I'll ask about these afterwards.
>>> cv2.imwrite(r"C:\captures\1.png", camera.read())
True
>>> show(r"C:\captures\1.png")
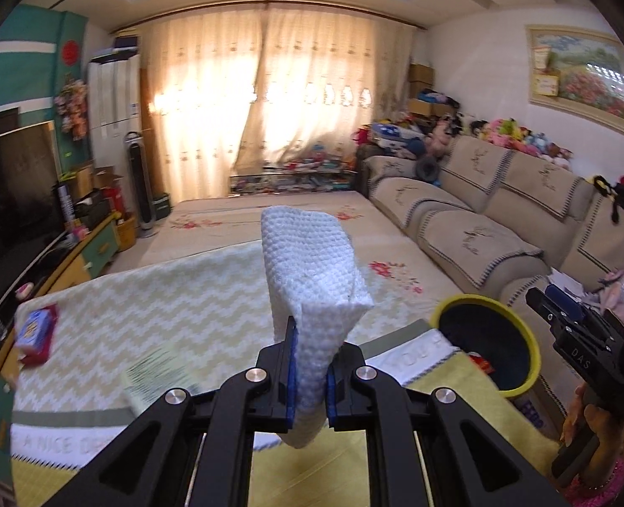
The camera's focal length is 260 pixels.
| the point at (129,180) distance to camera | 188cm |
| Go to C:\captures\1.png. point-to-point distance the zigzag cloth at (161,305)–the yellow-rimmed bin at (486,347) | 63cm |
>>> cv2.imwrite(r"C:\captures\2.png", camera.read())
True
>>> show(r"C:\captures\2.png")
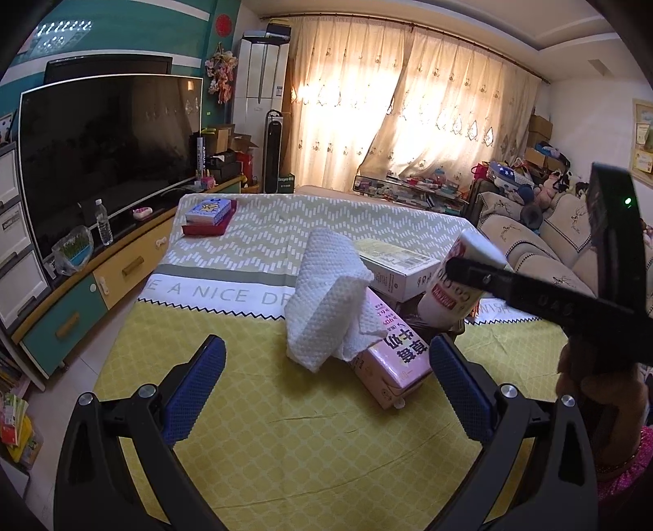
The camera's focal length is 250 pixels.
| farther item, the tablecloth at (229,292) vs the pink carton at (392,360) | the tablecloth |
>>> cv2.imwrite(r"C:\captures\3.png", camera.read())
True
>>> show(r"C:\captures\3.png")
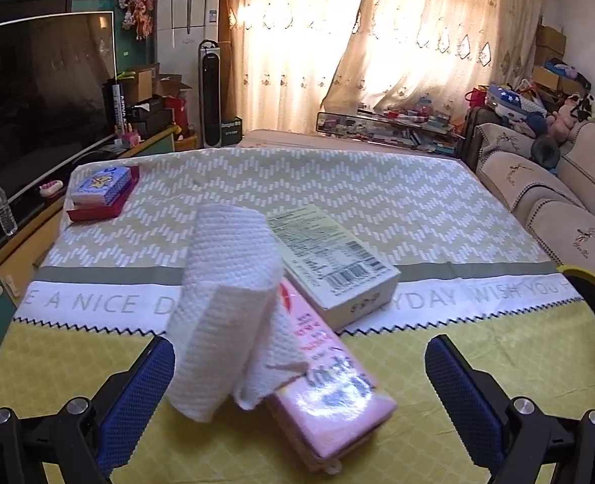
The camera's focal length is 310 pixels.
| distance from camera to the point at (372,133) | 249cm |
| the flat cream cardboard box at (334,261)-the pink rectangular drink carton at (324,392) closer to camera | the pink rectangular drink carton |
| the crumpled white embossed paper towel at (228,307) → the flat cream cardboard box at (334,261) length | 12cm |
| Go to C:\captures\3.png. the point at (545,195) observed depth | 127cm |
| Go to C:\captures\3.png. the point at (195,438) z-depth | 14cm |
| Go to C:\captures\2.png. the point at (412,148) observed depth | 256cm |
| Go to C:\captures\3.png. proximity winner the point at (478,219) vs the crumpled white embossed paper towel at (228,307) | the crumpled white embossed paper towel at (228,307) |
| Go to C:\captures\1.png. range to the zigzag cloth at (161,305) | 33cm |
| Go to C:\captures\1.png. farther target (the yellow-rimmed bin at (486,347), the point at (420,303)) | the point at (420,303) |
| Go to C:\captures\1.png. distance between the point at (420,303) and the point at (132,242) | 230cm |
